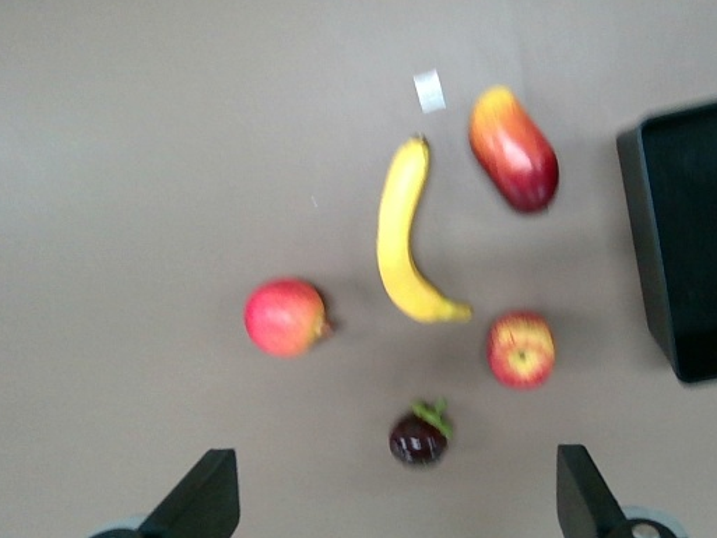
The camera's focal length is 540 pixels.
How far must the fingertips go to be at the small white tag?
429 millimetres
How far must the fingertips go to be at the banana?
375 millimetres
